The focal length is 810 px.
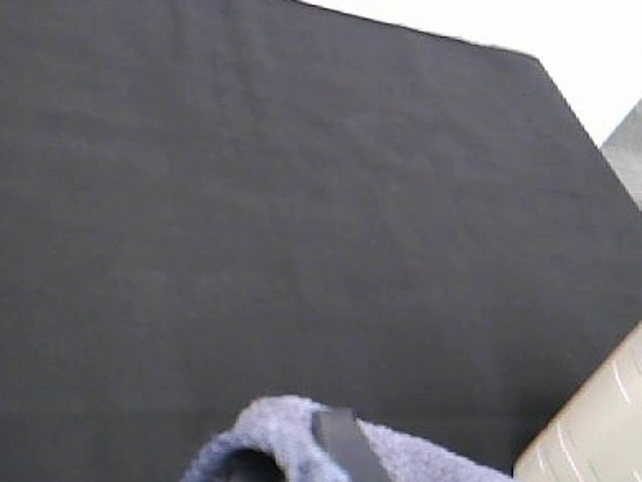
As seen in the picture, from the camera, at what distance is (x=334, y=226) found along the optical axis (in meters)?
0.751

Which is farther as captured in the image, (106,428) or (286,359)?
(286,359)

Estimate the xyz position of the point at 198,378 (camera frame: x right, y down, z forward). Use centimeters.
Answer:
(-8.7, 9.8, 57.5)

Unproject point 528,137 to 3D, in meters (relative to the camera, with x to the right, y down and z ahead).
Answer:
(0.256, -0.127, 1.018)

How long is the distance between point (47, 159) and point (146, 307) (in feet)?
0.530

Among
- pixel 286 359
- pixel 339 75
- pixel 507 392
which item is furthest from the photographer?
pixel 339 75

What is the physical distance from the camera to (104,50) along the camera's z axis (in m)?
0.792

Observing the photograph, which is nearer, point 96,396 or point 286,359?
point 96,396

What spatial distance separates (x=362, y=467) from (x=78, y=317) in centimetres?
50.3

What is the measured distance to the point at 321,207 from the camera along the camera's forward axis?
76.2 centimetres

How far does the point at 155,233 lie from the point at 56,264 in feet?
0.292

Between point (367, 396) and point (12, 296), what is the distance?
271 mm

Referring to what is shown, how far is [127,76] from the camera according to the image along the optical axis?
77.9 centimetres

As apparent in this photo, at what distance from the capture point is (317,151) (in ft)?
2.691

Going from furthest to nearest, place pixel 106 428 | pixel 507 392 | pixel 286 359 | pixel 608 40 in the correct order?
1. pixel 608 40
2. pixel 507 392
3. pixel 286 359
4. pixel 106 428

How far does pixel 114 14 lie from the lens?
84.0 centimetres

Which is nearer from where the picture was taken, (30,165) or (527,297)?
(30,165)

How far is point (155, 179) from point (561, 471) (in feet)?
1.301

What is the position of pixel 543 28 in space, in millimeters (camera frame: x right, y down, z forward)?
(313, -298, 1171)

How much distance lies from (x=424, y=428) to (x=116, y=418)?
0.239 m

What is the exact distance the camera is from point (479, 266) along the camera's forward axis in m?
0.799

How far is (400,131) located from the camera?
2.985ft

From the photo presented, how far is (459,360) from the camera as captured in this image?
2.288 feet
